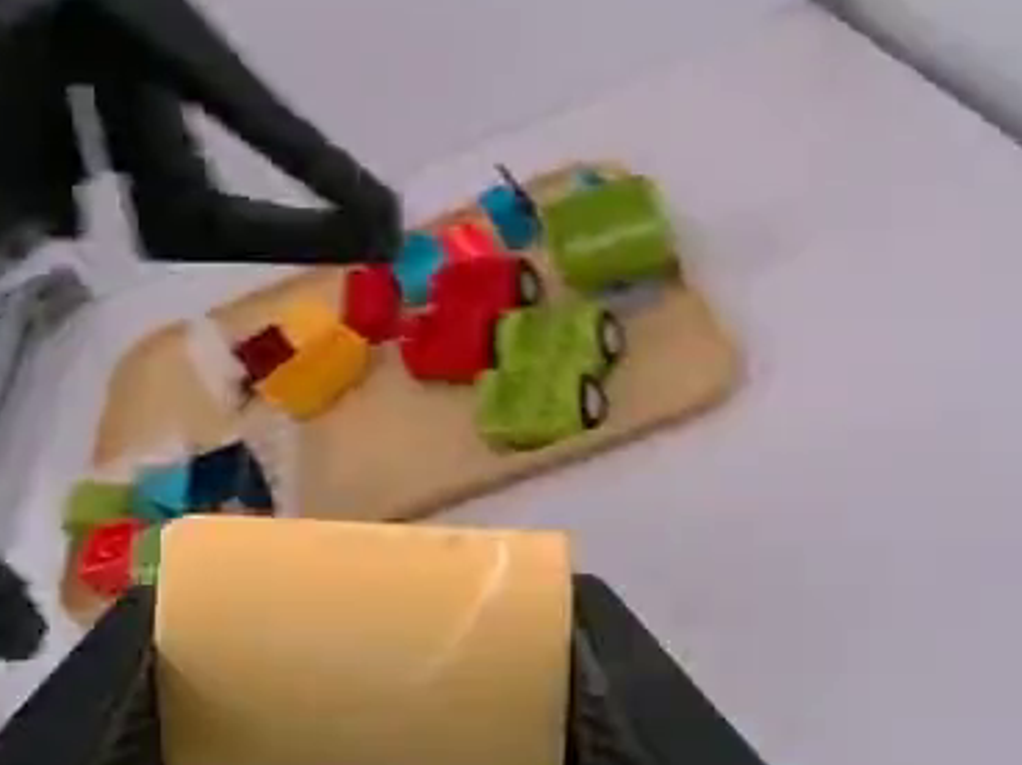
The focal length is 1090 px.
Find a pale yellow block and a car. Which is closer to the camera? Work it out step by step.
Pale yellow block: pixel (344, 661), depth ≈ 7.8 cm
Car: pixel (610, 231), depth ≈ 60.1 cm
Depths: 7.8 < 60.1
Closer: pale yellow block
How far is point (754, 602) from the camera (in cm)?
42.7
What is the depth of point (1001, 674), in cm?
36.5
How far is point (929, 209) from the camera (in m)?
0.582
